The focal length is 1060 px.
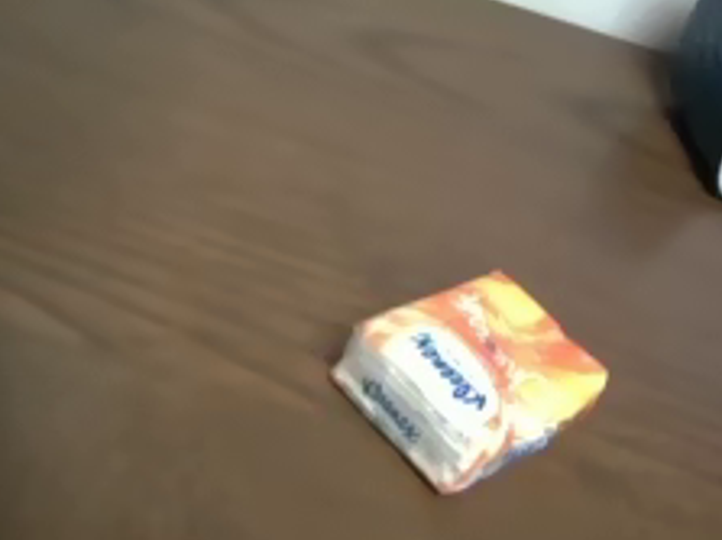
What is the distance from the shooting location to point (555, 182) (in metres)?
0.483

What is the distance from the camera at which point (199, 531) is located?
0.284m

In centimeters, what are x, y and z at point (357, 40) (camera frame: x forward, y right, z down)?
(51.9, -0.2, -11.4)

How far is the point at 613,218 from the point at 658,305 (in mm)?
53

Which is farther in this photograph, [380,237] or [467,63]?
[467,63]

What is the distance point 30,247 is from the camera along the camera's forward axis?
0.336m

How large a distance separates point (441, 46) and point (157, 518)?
0.336 metres

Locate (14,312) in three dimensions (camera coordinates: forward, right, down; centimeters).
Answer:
(31.4, -10.6, 1.3)

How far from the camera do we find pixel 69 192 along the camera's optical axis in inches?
14.28

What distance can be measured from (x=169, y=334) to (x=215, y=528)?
2.74 inches

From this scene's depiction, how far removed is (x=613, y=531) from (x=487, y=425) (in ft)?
0.202

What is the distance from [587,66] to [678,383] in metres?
0.238

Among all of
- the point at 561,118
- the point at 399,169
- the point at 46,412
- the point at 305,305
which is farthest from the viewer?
the point at 561,118

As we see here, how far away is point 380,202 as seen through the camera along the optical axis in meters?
0.425

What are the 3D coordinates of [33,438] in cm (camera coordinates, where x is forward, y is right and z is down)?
(28.4, -9.0, 4.6)

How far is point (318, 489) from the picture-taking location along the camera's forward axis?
30.9 cm

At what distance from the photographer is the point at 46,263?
33.3 cm

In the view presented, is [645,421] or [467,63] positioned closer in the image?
[645,421]

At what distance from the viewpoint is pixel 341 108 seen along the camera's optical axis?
1.533ft

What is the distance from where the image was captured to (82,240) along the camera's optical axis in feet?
1.139

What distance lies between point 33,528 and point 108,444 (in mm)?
35

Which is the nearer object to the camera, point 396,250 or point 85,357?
point 85,357

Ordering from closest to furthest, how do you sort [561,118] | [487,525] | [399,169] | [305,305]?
[487,525] → [305,305] → [399,169] → [561,118]
